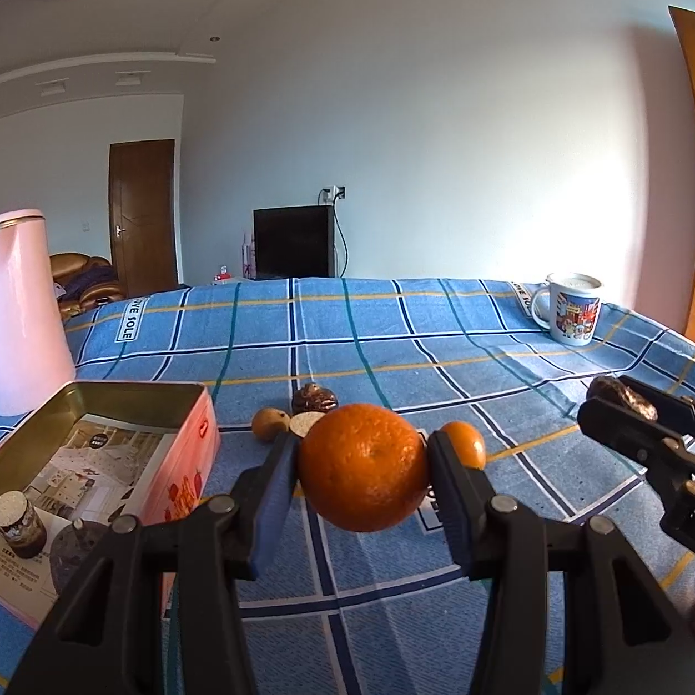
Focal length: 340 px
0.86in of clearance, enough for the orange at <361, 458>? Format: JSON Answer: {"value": false}
